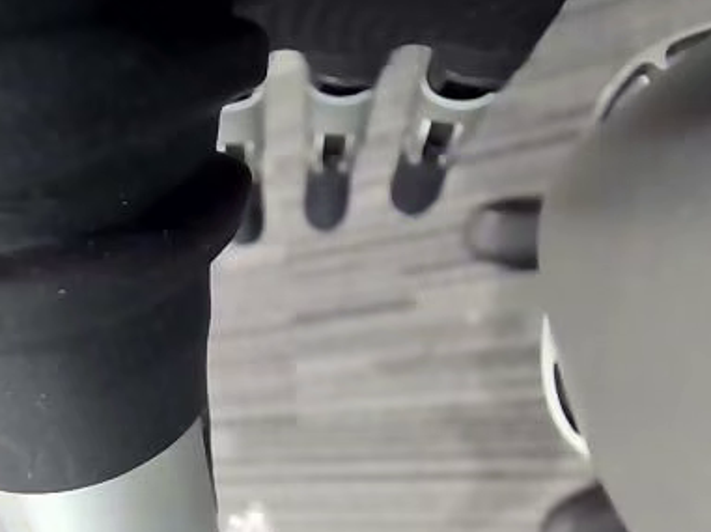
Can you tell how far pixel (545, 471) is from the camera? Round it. 56 cm.
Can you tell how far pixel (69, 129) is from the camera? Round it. 5 cm.
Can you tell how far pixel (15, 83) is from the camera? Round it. 4 cm.
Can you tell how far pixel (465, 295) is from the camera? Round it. 58 cm.
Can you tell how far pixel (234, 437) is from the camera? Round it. 64 cm.
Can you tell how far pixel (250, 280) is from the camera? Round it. 64 cm.
